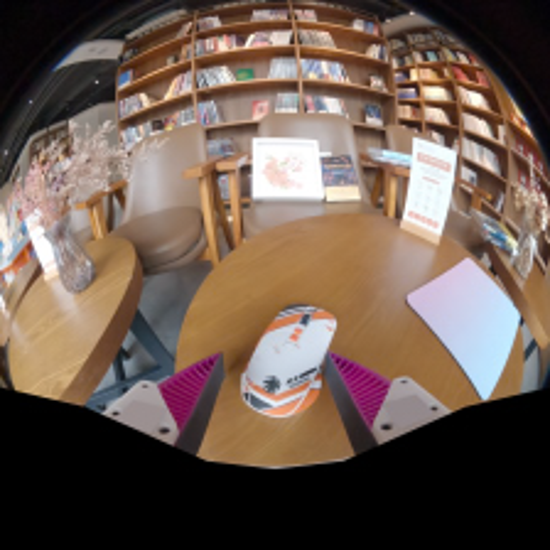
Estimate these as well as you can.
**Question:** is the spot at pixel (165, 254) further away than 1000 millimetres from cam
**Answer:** no

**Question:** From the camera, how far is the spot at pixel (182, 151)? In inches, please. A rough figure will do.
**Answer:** 32 inches

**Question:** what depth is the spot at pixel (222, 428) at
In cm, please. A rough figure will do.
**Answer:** 15 centimetres

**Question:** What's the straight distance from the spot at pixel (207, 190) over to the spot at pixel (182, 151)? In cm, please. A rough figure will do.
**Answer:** 38 centimetres

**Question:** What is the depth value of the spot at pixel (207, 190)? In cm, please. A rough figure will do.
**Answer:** 66 centimetres

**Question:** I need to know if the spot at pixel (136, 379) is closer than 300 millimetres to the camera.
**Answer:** no

